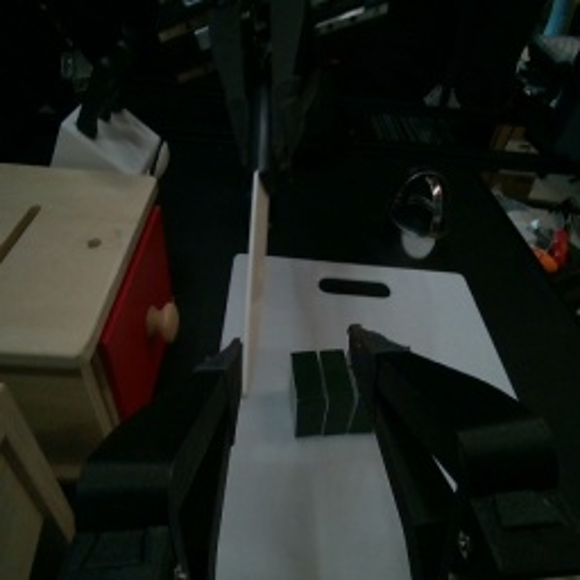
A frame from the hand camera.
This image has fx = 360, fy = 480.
Find the real distance, not the image one, between the spot at 282,214 and the cutting board at pixel 399,318. Report lengths in centimetres. Round it. Measured in 3D, the distance from the spot at 282,214 to the cutting board at pixel 399,318 is 18 centimeters.
Judging by depth only, is the spot at 275,352 nearer to the viewer than the spot at 125,218? Return a boolean. False
From where this photo was taken, how far away is the cutting board at pixel 399,318? Report lengths in centimetres. Round it. The camera sees the cutting board at pixel 399,318 at a depth of 36 centimeters.
What distance is the spot at 220,211 from the camera at? Report lengths in centimetres. Round it. Looking through the camera, the spot at 220,211 is about 45 centimeters away.
Camera distance of the spot at 381,558? Report lengths in centimetres. Round it. The scene depth at the spot at 381,558 is 23 centimeters.
